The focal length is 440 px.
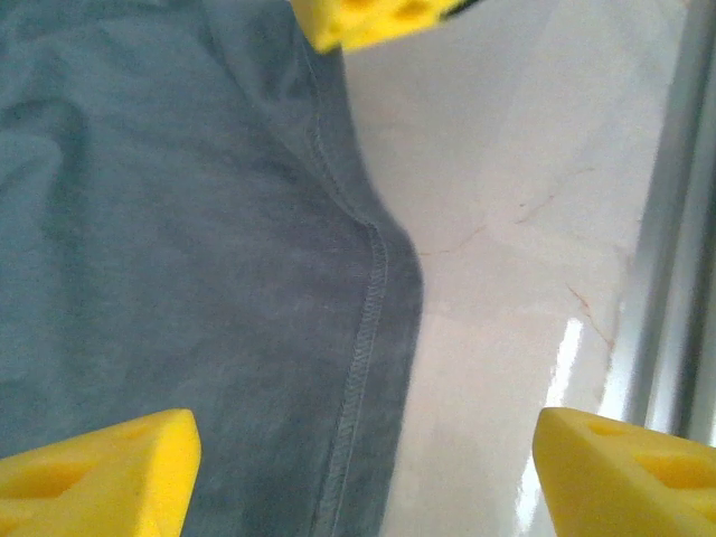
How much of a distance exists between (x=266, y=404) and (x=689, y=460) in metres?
0.116

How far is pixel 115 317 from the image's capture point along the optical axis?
6.14 inches

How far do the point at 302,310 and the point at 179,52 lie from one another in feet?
0.456

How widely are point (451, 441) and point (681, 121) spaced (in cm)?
17.3

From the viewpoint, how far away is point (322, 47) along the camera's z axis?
12.5cm

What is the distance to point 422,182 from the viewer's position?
180mm

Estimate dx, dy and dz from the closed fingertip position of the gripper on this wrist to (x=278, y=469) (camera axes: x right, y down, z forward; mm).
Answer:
(-28, 30, 47)

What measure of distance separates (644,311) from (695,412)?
37 millimetres

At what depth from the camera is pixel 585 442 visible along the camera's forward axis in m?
0.074

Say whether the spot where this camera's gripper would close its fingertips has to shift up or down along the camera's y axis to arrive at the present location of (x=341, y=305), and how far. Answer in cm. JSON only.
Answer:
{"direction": "up", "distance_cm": 2.1}

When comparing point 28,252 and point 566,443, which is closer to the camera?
point 566,443

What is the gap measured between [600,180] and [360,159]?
100 millimetres

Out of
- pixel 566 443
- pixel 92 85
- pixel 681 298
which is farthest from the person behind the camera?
pixel 92 85

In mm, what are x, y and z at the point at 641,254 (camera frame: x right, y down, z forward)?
(110, -5, 170)

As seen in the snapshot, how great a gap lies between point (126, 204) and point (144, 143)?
29mm

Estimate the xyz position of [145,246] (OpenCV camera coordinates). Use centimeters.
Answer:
(-8.1, -0.8, 16.6)

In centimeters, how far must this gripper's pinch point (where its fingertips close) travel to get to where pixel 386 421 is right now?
5.6

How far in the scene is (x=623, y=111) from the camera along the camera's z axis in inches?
7.69

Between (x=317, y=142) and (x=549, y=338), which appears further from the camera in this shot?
(x=317, y=142)

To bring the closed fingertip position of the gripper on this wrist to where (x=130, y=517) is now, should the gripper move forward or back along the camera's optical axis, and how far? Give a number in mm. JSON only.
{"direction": "back", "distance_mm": 24}

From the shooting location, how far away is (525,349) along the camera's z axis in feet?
0.515

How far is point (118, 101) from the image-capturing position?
19.2 cm

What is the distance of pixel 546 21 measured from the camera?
0.214 metres

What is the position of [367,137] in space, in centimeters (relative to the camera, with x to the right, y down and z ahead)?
(0.4, -5.6, 18.8)

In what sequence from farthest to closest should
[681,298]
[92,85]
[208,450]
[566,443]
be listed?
[92,85]
[681,298]
[208,450]
[566,443]

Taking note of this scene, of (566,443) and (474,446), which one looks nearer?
(566,443)

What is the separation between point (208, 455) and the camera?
142 millimetres
